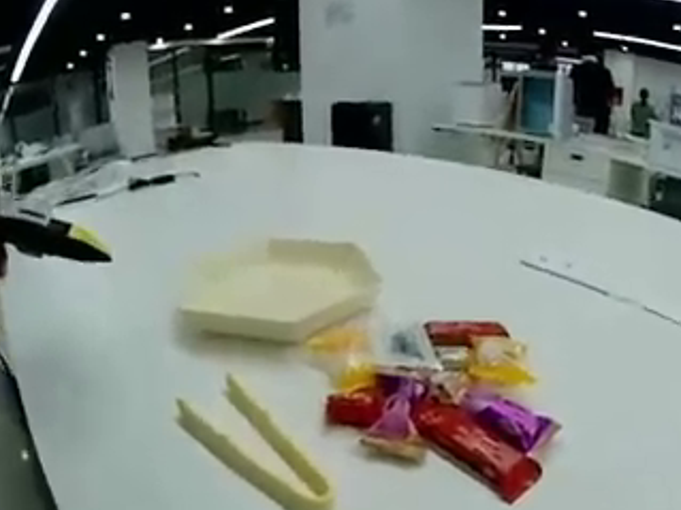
Is point (346, 404) in front of point (468, 225), as seen from the camera?
a: No
b: Yes
b
Judging from the image, how far is point (468, 225) from point (342, 481)?
a: 5.6 inches
b: 11.1 inches
c: 43.7 inches
d: 22.0 inches
d
Depth estimate for point (400, 248), please.
a: 5.2 inches
b: 24.7 inches
c: 2.4 inches
d: 11.4 inches
b
Depth estimate for point (342, 481), please.
a: 4.9 inches
b: 1.2 inches
c: 9.9 inches
d: 2.4 inches
c
Range to point (37, 158)?
a: 18.4 inches
b: 176.5 inches
c: 83.0 inches
d: 39.0 inches
b
